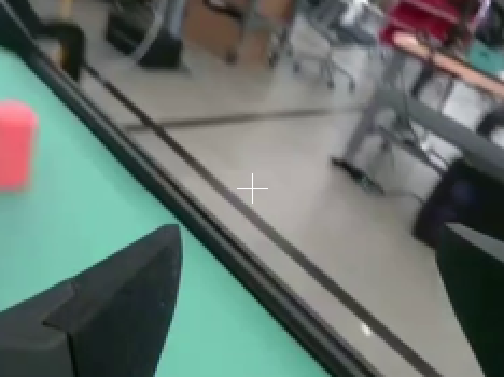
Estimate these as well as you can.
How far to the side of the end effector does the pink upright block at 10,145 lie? 19.4 cm to the left.
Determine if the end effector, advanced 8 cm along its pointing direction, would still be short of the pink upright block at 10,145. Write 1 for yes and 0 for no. 1
